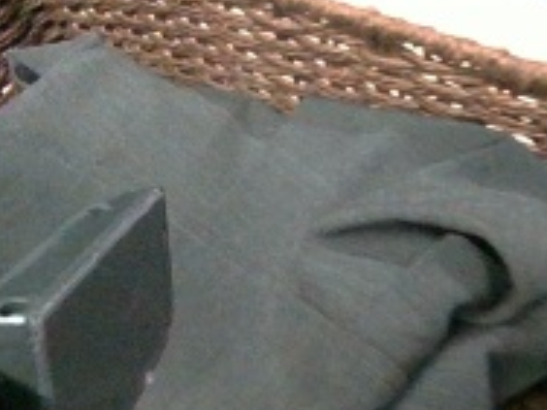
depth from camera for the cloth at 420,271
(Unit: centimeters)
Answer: Roughly 18.4 centimeters from the viewpoint.
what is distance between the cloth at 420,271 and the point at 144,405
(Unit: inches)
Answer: Straight line: 4.3 inches.
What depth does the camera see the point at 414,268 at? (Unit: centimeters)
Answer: 18.6 centimeters, roughly.
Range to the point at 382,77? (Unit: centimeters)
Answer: I'd say 23.2 centimeters.
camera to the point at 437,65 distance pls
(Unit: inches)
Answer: Estimated at 8.2 inches.
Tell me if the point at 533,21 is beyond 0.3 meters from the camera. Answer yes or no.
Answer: Yes.
